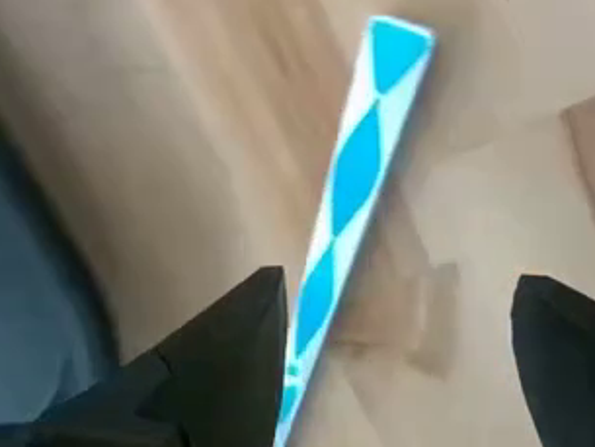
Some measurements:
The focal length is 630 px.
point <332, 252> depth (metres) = 0.156
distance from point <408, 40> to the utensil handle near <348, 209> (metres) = 0.042
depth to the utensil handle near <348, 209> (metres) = 0.151
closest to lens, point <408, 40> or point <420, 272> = point <408, 40>
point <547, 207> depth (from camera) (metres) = 0.148
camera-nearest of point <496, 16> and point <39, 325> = point <496, 16>
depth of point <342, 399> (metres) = 0.174
